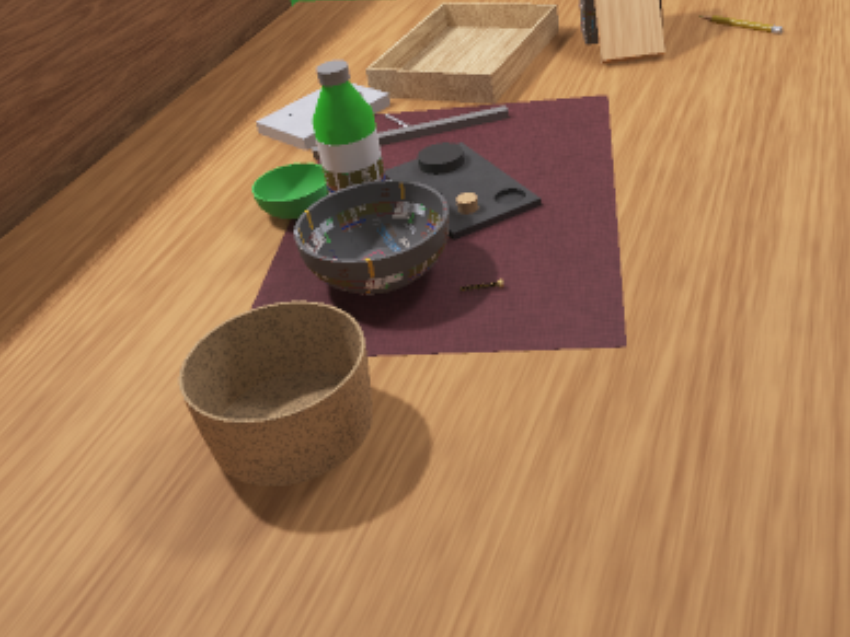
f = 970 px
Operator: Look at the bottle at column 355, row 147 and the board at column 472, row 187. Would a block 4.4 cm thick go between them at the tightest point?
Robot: no
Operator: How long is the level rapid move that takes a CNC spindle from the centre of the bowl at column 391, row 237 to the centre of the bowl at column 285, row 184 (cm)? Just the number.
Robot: 16.9
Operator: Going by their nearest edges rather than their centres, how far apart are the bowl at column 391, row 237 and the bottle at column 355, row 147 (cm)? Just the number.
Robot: 0.7
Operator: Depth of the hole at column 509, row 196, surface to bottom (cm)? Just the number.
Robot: 0.6
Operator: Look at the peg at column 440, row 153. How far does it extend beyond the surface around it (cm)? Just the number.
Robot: 1.2
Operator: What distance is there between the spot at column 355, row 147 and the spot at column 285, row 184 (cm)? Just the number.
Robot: 15.6
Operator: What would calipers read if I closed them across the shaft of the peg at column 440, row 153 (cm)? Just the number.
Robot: 4.9
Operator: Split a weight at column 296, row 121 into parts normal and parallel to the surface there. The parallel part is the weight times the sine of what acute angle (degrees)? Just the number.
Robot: 1
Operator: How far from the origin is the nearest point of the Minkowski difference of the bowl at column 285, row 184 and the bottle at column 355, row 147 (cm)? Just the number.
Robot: 1.1
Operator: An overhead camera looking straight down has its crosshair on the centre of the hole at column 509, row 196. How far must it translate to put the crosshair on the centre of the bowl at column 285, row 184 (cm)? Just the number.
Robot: 22.8
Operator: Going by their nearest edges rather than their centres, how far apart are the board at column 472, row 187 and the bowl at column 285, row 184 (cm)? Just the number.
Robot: 6.3
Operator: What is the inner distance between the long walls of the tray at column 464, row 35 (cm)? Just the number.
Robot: 16.5
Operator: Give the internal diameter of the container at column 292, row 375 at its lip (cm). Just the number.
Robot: 13.2
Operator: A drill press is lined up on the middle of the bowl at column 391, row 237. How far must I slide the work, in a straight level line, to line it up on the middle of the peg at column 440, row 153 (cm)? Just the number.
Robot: 19.4
